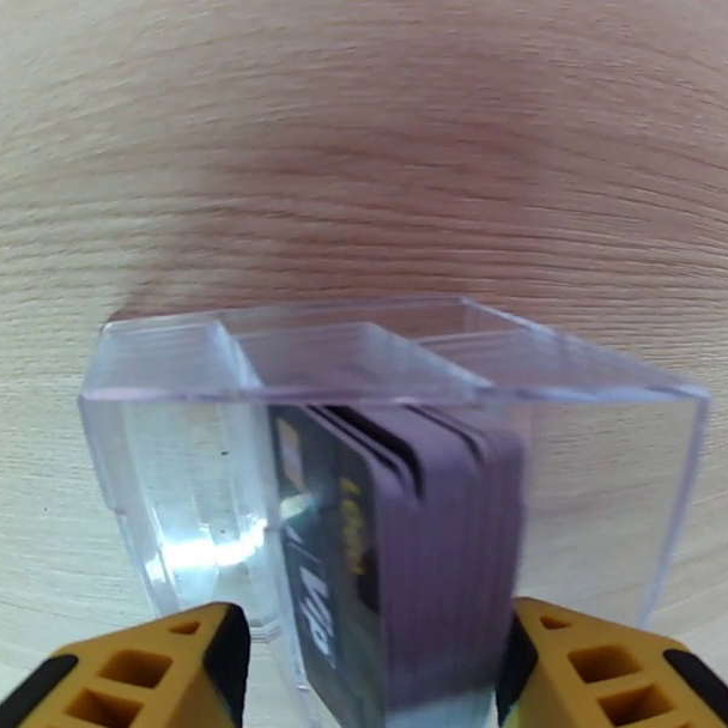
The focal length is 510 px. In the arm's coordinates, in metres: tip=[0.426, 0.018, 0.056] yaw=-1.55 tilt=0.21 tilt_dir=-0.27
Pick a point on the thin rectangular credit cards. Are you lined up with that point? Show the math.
Thin rectangular credit cards: at (442, 526)
Spot straight below the gripper: (377, 626)
Gap right in the picture ≈ 0.008 m
Gap up in the picture ≈ 0.034 m
Picture right, in the arm's axes = (cos(yaw), sin(yaw)) = (cos(-1.55), sin(-1.55)) = (0.021, -1.000)
Picture up, in the arm's axes = (-sin(yaw), cos(yaw)) = (1.000, 0.021)
Move = gap right × picture right + gap up × picture up = 0.008 × (0.021, -1.000) + 0.034 × (1.000, 0.021) = (0.034, -0.007) m
New position = tip + move = (0.426, 0.018) + (0.034, -0.007) = (0.460, 0.011) m
Length of the move = √(0.034² + (-0.007)²) = 0.035 m
Lined up (within 0.02 m)? 0.035 ≥ 0.02, so no
